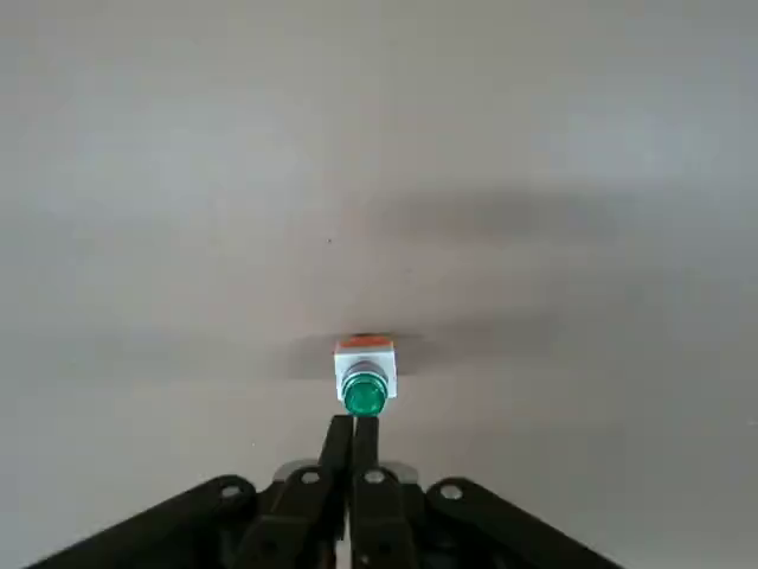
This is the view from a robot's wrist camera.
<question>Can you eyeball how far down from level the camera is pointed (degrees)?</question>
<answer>79 deg.</answer>
